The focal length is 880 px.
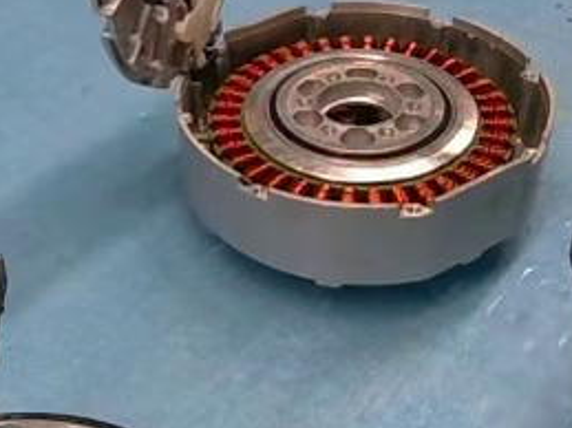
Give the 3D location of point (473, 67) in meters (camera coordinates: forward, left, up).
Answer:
(0.243, -0.051, 0.041)

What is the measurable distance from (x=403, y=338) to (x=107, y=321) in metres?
0.074

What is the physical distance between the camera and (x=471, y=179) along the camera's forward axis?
0.681 ft

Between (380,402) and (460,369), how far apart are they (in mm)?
22

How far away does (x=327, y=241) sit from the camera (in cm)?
20.5

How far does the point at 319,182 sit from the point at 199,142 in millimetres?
32

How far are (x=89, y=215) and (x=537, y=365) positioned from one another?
125mm

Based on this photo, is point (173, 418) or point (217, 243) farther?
point (217, 243)

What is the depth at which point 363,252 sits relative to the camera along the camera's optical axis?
206mm

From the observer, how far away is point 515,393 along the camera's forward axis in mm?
207

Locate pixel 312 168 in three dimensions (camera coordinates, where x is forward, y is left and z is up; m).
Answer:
(0.211, -0.006, 0.011)

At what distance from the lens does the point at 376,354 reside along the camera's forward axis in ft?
0.705

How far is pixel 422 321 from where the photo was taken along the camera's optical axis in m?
0.224

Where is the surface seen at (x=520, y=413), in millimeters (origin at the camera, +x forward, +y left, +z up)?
(203, -52, -45)

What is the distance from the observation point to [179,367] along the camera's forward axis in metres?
0.209

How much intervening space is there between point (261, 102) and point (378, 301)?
6.0 cm

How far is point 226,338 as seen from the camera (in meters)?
0.217

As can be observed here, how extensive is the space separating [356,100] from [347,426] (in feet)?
0.278

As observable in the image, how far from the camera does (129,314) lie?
0.722 feet
